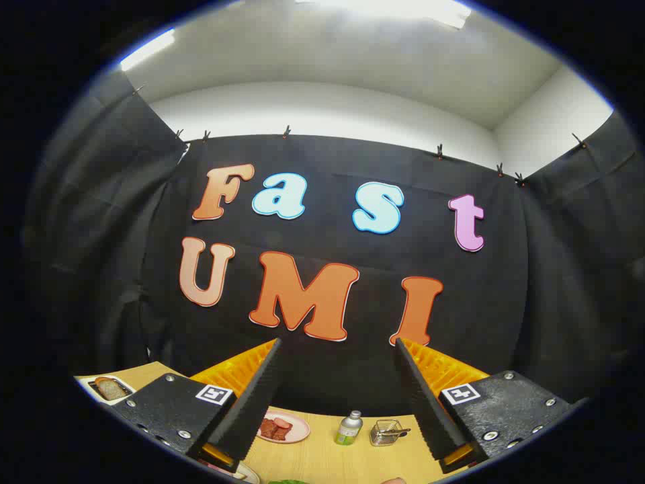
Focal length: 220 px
Give me the range from the camera to pixel 424,175. I need it in inches. Reply in plain English.
About 33.3 inches.
how far away is pixel 189,351 from pixel 411,243
I need it in inches. Reply in plain English.
The distance is about 45.0 inches.
Distance of pixel 322,187 from the lens? I need it in inches. Reply in plain English.
34.9 inches or so.
